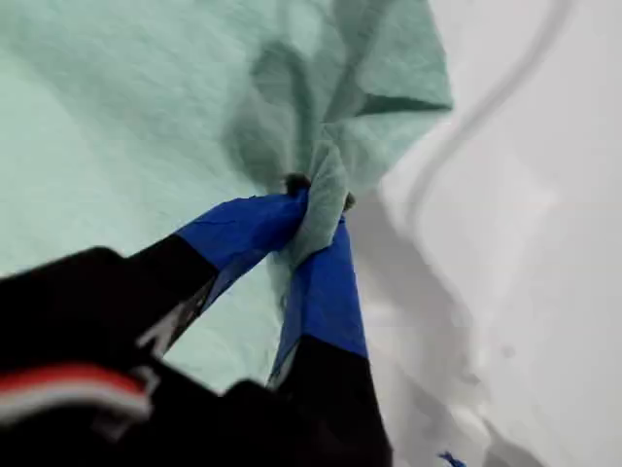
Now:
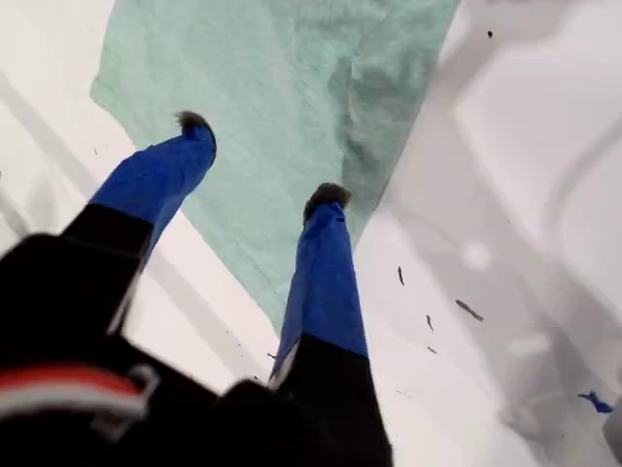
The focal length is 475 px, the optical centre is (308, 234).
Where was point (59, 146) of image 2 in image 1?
out of view
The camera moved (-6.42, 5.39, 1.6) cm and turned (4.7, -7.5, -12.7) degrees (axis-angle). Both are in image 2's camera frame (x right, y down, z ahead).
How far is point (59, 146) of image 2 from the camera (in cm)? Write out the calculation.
Match in image 1: out of view, so can't triangulate
Estimated depth ≈ 45.1 cm
